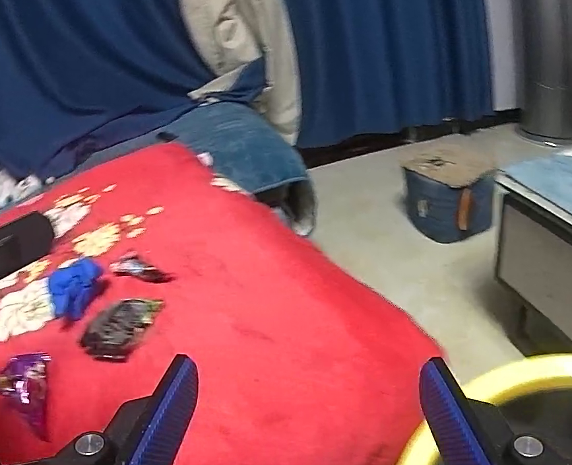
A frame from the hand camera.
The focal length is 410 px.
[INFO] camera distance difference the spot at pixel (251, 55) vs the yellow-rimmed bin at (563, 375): 1.31 metres
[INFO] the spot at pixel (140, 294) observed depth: 0.35 metres
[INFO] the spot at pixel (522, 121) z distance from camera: 2.00 metres
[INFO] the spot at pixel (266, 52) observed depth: 1.59 metres
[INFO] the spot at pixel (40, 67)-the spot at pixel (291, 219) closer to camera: The spot at pixel (291, 219)
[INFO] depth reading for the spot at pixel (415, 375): 0.25 metres
